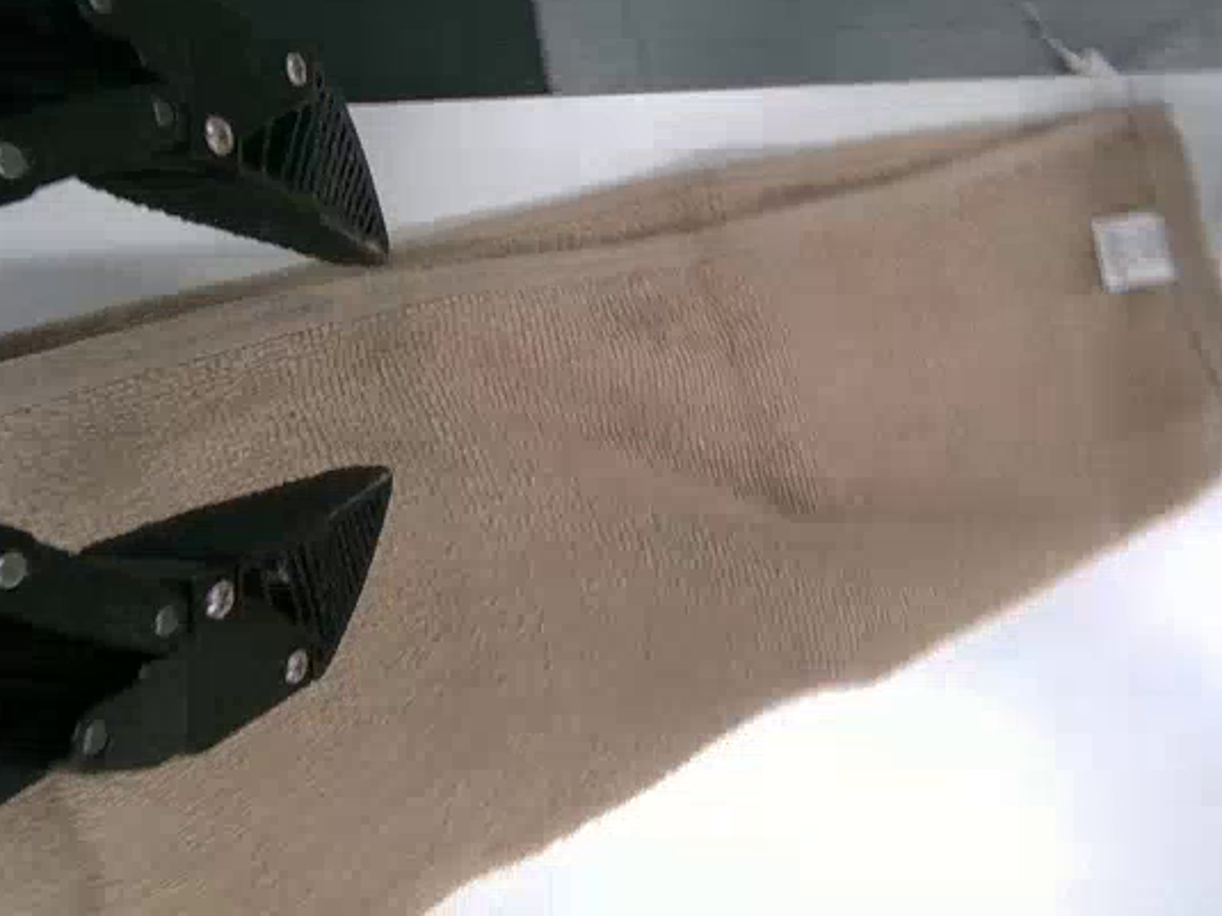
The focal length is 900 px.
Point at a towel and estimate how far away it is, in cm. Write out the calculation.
Pixel: (645, 412)
Endpoints: (503, 214), (643, 789)
Size in the image = sqrt((643 - 503)^2 + (789 - 214)^2) = 592 px
True size ≈ 17.1 cm
Depth = focal length * true size / size in the image = 900 * 17.1 / 592 = 26.0 cm
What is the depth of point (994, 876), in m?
0.352
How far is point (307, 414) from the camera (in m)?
0.219
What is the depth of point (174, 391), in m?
0.204
